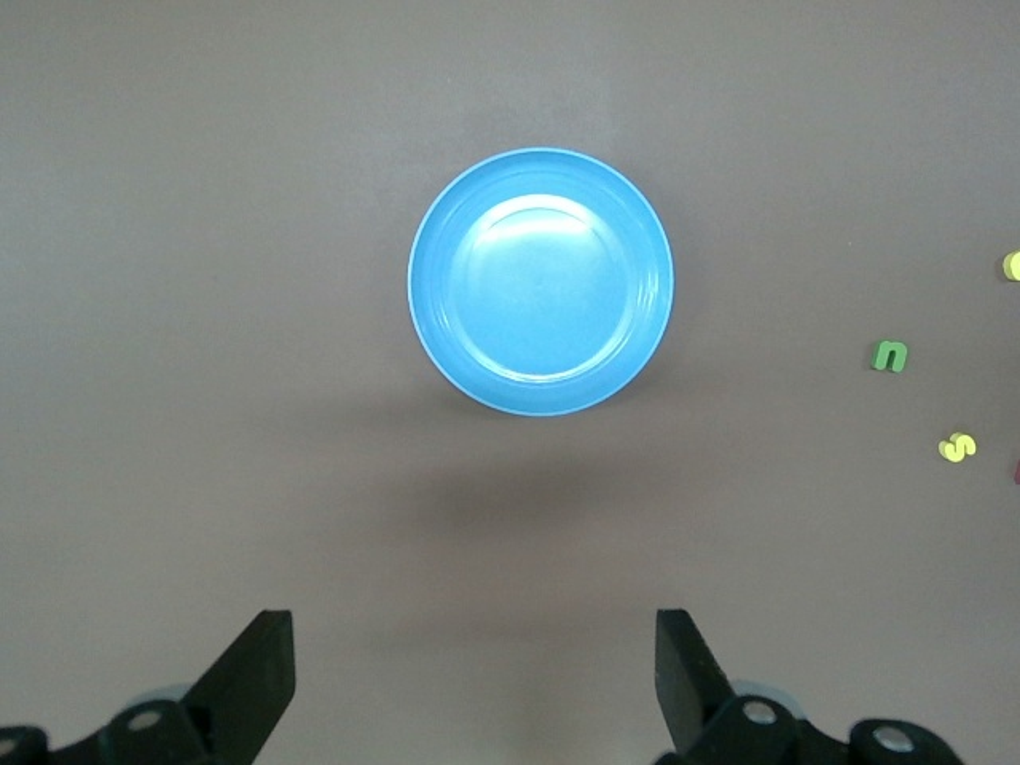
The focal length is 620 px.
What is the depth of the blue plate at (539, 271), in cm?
45.7
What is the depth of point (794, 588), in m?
0.538
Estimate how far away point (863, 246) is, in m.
0.479
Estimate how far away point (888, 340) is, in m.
0.494
